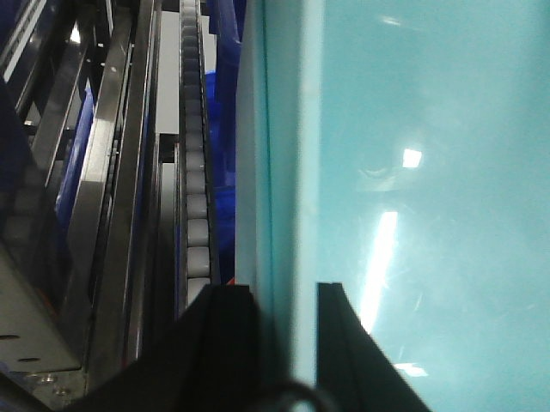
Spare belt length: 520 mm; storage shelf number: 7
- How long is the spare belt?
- The spare belt is 520 mm long.
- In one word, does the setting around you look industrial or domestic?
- Industrial
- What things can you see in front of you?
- I can see a pale teal plastic bin, my dark gripper fingers, metal rails, a row of small white rollers and some blue parts.
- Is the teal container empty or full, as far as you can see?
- The part of it that I can see is empty.
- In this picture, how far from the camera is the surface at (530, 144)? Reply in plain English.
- I'd say 20.2 cm.
